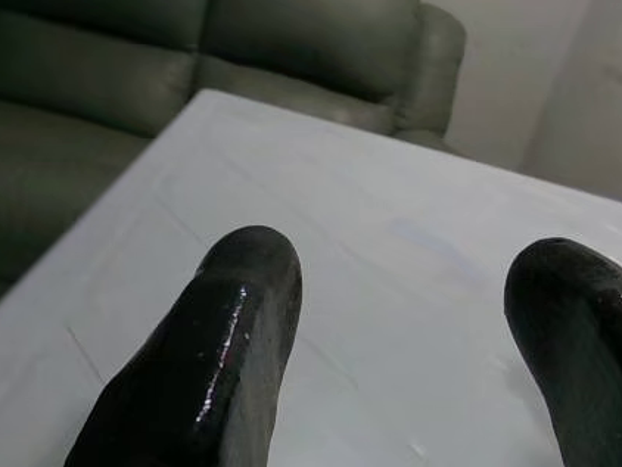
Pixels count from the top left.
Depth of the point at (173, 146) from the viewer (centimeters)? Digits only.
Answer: 58.5
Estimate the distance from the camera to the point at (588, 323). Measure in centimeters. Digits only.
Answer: 7.4
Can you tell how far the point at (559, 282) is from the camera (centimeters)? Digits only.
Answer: 8.4
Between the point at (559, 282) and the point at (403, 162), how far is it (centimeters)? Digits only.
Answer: 70.4
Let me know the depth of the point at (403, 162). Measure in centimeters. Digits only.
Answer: 77.6
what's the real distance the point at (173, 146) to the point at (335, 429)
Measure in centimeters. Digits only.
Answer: 37.5
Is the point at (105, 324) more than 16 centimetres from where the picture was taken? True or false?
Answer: True.
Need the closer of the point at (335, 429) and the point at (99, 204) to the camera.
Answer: point at (335, 429)
